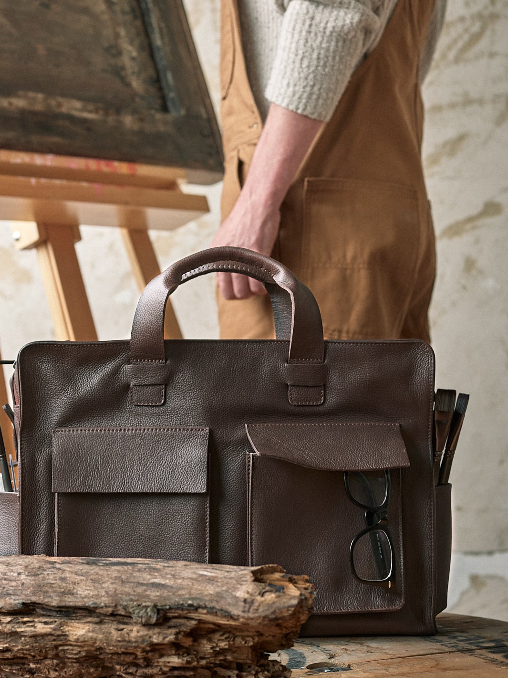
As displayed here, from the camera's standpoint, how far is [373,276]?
122 centimetres

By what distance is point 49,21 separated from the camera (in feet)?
5.02

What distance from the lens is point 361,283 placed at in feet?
3.98

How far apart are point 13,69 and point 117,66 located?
21cm

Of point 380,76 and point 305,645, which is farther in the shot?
point 380,76

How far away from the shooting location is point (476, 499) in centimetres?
231

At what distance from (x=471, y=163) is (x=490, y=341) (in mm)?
453

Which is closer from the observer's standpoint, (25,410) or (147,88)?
(25,410)

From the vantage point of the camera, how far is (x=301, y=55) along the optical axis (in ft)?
3.79

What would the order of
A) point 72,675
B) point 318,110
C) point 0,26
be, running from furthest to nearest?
1. point 0,26
2. point 318,110
3. point 72,675

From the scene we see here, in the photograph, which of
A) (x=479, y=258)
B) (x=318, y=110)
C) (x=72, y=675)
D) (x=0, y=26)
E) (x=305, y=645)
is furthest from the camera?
(x=479, y=258)

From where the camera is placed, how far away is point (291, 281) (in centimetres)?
90

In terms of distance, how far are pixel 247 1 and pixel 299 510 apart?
80cm

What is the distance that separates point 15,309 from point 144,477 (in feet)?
5.27

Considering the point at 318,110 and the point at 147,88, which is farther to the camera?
the point at 147,88

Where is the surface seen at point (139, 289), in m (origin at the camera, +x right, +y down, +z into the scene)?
(-0.22, -0.10, 1.74)

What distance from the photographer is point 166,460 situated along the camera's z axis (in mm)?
867

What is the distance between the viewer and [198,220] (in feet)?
7.84

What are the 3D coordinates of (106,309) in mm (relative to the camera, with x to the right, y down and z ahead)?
(-390, -78, 2375)

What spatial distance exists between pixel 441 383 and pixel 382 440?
4.84 feet

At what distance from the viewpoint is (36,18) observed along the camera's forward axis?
4.97 ft

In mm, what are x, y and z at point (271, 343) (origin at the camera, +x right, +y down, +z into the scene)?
(18, 4, 909)

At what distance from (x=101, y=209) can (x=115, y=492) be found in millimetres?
714
